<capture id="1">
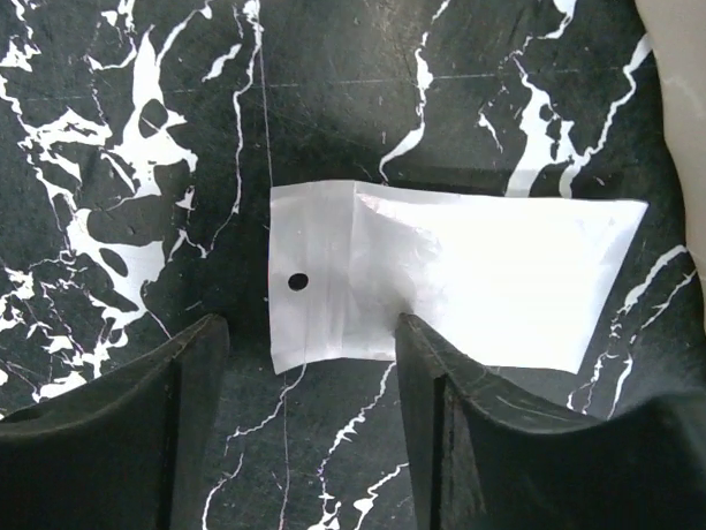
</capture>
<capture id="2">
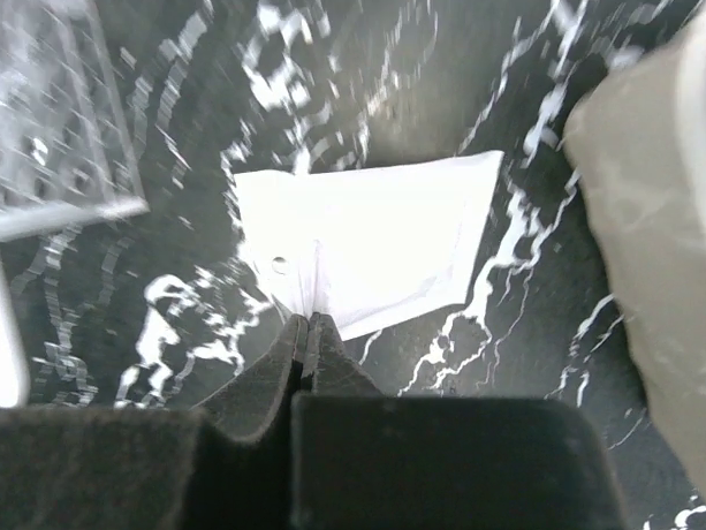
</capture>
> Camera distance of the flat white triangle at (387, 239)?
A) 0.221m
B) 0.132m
A
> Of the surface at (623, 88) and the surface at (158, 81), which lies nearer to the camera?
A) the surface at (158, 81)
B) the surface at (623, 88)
B
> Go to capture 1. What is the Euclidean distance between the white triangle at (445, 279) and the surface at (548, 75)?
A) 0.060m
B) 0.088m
A
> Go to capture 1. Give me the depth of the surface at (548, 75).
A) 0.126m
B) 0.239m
A
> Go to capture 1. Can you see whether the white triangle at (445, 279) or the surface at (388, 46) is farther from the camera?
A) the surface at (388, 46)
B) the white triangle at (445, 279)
B
